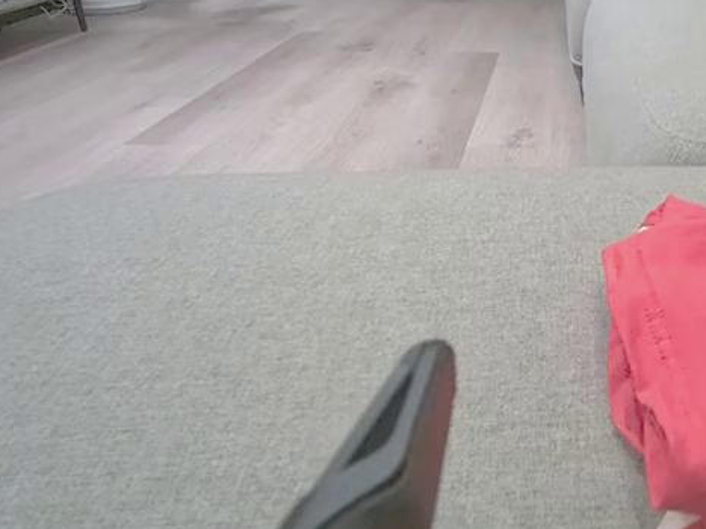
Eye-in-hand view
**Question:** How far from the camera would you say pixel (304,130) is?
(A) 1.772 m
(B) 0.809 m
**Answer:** (A) 1.772 m

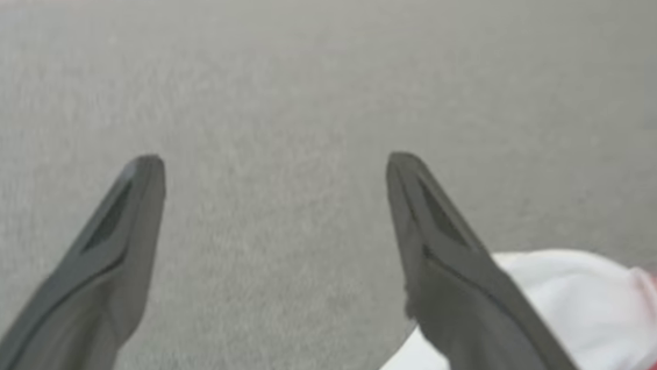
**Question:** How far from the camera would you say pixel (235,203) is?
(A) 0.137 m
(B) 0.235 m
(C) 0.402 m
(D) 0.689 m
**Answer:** (B) 0.235 m

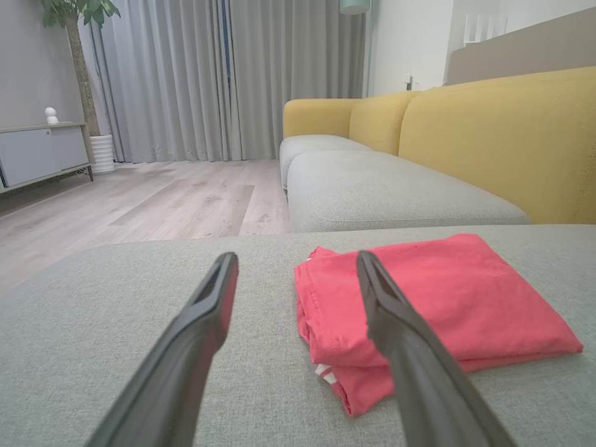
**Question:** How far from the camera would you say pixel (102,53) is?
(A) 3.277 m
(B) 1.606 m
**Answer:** (A) 3.277 m

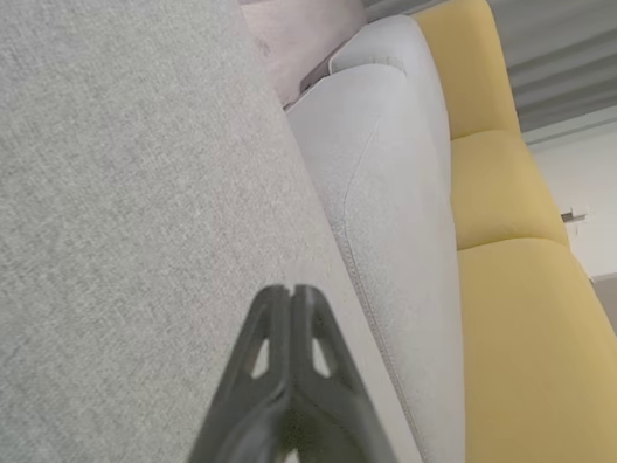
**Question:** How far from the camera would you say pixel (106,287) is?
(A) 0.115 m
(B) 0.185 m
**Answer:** (B) 0.185 m

